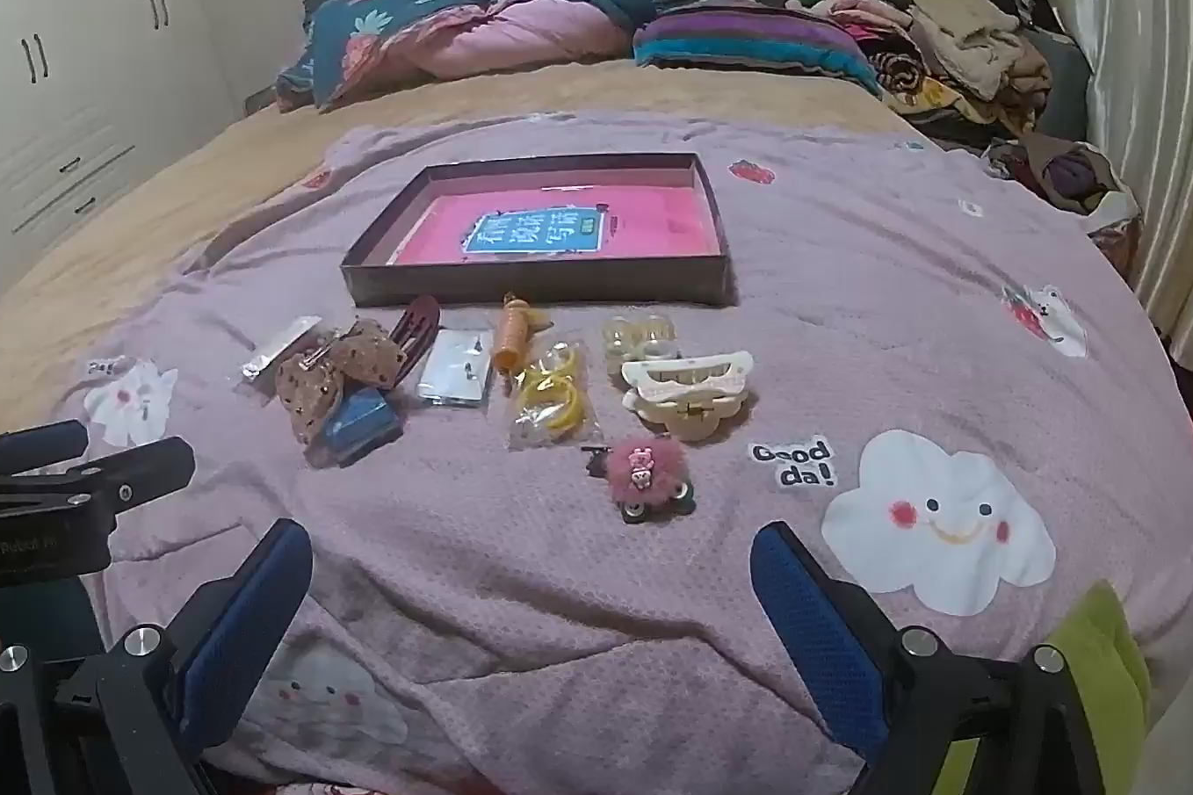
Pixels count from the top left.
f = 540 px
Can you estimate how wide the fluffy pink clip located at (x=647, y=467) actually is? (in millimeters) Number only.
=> 40
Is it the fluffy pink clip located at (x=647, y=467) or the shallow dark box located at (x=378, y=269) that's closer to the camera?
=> fluffy pink clip
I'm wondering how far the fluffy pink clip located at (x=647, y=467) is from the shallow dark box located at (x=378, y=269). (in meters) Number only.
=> 0.272
